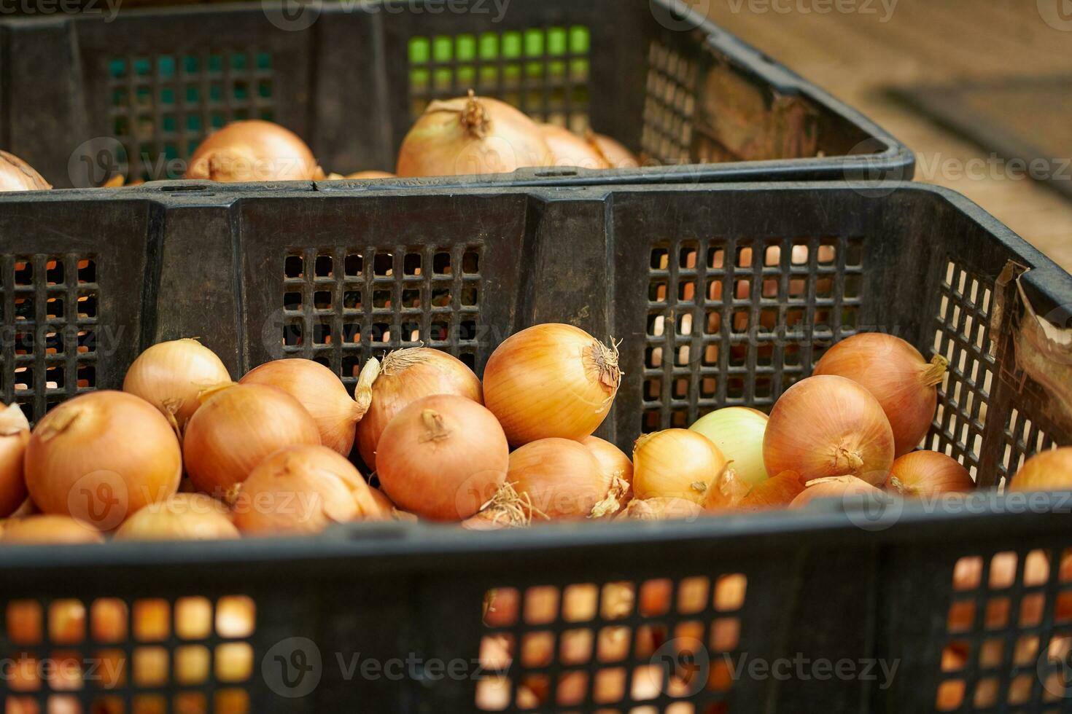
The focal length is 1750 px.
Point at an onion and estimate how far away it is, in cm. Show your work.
Location: (102, 458)
Opposite edges: (26, 470), (178, 445)
Size in pixels = √((178 − 26)² + (470 − 445)²) = 154 px
Physical size ≈ 8.0 cm
Distance from the camera = focal length × physical size ÷ size in pixels = 1750 × 8.0 ÷ 154 = 90.9 cm
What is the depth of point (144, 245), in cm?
103.1
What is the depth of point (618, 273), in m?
1.08
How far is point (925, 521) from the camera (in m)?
0.80
